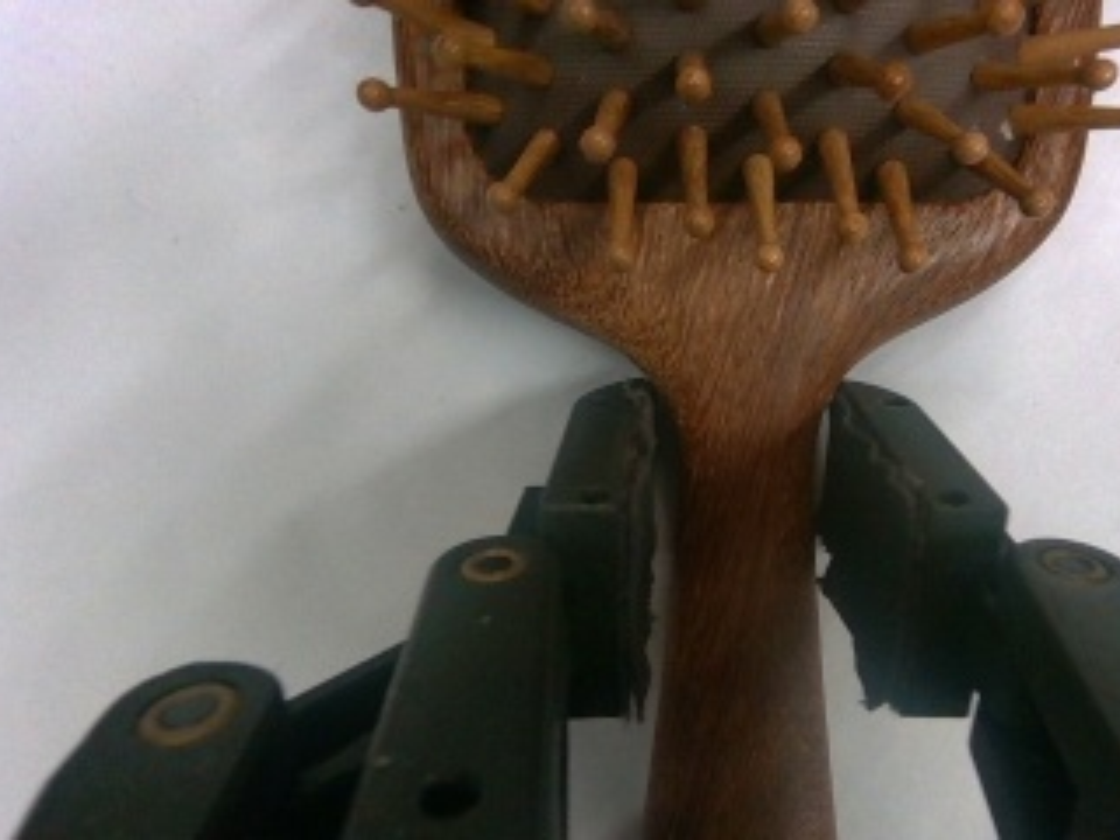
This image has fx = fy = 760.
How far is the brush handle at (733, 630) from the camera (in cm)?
8.8
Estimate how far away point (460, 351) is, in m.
0.107
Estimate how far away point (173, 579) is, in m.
0.110
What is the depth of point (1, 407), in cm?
10.6
